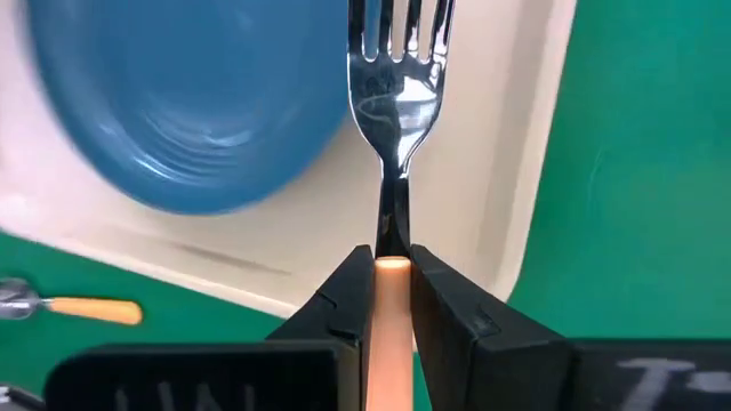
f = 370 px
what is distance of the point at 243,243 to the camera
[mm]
261 mm

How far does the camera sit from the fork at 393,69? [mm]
101 mm

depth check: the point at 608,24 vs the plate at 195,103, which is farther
The plate at 195,103

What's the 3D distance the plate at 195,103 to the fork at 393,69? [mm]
184 mm

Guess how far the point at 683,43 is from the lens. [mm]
164 mm

